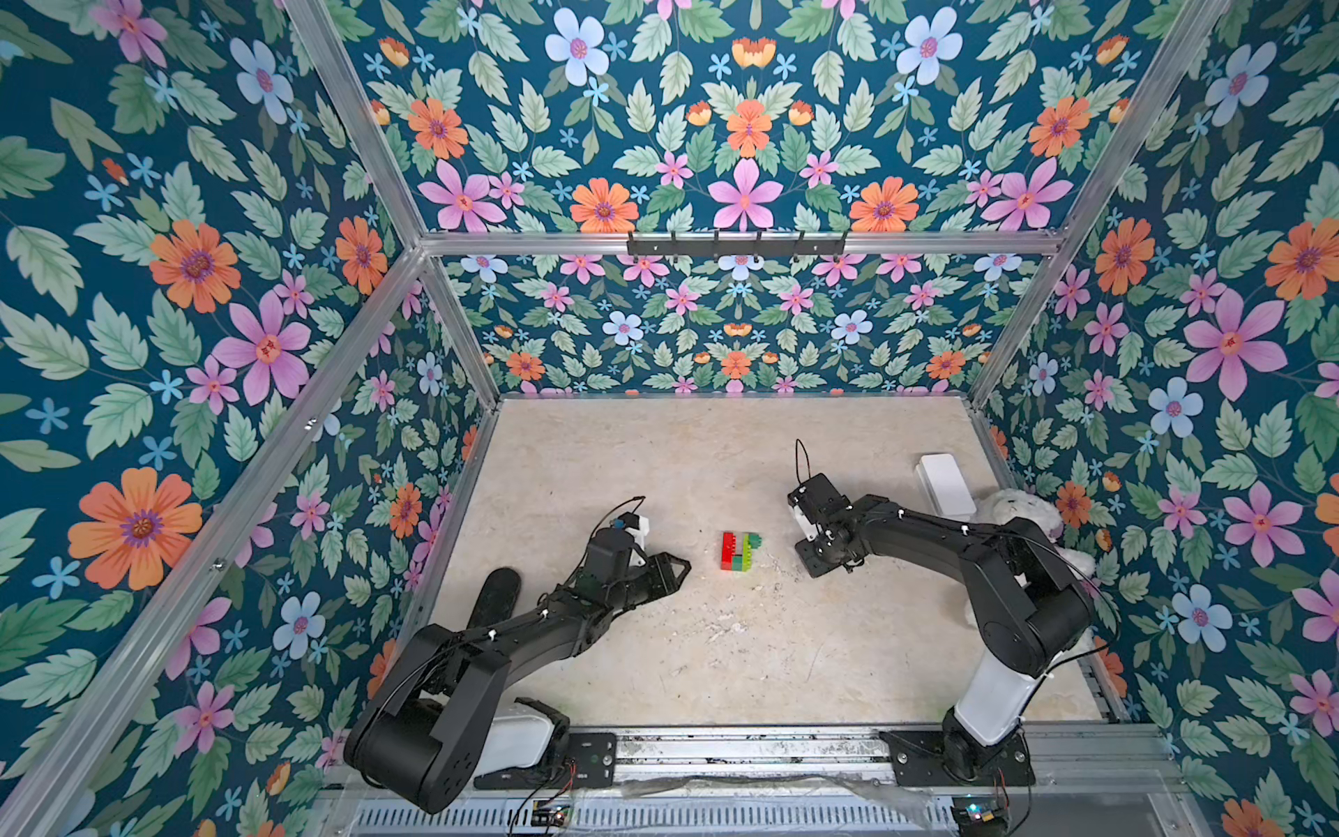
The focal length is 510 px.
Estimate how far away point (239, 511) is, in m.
0.573
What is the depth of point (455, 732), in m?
0.425
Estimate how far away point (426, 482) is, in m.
1.022
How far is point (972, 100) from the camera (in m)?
0.780
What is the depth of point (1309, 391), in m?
0.582
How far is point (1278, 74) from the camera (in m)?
0.614
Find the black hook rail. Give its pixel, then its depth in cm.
(634, 247), 93.1 cm
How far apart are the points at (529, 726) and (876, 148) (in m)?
0.974
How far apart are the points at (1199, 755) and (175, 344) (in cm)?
137.7
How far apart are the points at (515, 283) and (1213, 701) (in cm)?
131.5
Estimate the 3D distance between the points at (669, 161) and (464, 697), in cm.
80.7
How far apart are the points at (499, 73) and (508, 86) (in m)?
0.018
